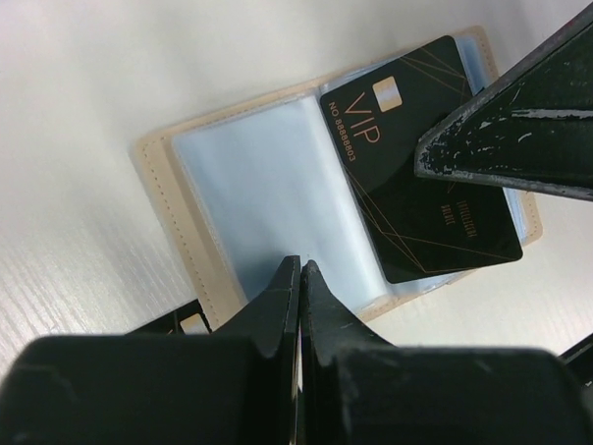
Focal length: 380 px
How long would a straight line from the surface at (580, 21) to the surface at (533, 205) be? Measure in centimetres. approximately 10.2 centimetres
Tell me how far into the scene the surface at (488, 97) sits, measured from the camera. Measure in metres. approximately 0.122 metres
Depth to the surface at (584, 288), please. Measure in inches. approximately 7.7 inches
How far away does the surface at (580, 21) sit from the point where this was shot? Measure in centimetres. approximately 10.2 centimetres
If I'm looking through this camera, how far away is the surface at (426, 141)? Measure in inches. approximately 5.4 inches
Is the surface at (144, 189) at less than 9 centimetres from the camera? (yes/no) no
